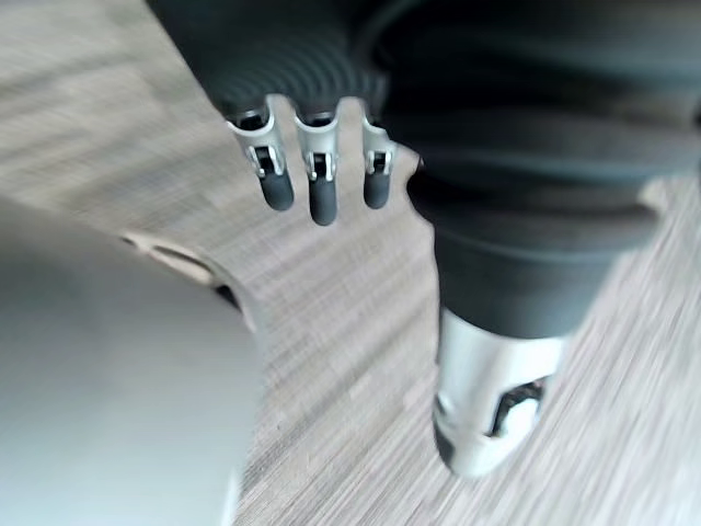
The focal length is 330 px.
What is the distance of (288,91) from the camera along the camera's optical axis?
0.276ft

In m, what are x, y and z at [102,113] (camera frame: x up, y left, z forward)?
(0.213, 0.344, 0.443)

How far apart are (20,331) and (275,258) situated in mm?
488

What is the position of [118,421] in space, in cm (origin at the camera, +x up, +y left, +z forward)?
(-3.4, 5.6, 7.7)

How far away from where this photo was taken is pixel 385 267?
26.30 inches

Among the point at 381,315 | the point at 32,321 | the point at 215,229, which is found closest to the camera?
the point at 32,321

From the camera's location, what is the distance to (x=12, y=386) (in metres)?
0.07

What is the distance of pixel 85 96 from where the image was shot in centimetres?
43.5

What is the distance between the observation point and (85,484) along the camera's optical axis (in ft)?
0.23

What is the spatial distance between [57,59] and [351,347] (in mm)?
588

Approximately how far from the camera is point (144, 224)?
1.504ft

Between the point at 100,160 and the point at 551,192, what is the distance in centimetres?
55.5

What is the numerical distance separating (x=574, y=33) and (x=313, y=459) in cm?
63.4

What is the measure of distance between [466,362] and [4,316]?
100mm

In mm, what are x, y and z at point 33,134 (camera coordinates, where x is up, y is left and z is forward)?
(171, 403, 406)

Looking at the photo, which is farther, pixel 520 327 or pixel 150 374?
pixel 150 374

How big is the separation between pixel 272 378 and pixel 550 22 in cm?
55.5

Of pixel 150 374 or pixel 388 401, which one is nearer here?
pixel 150 374

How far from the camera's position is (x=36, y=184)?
0.41m

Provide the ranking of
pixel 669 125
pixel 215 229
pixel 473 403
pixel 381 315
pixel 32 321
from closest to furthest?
pixel 669 125 → pixel 32 321 → pixel 473 403 → pixel 215 229 → pixel 381 315

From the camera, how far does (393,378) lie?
661 mm

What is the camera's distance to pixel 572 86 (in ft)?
0.16

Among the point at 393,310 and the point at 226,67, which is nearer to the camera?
the point at 226,67
